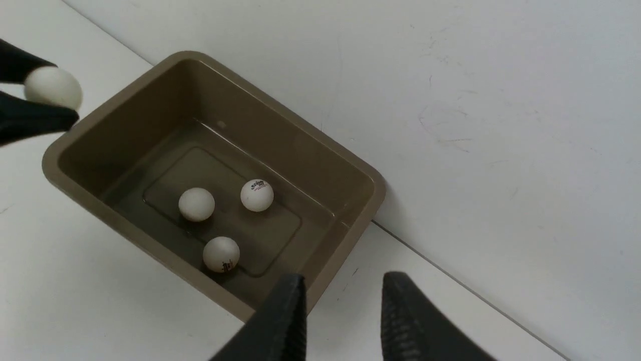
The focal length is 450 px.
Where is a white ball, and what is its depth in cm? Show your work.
Location: (197, 203)
Opposite edges: (178, 204), (214, 204)
Size in the image = 214 - 178 = 36 px
Physical size ≈ 3.9 cm
Distance = focal length * physical size / size in the image = 450 * 3.9 / 36 = 48.8 cm
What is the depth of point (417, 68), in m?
0.399
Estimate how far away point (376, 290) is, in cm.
55.8
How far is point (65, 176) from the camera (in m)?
0.431
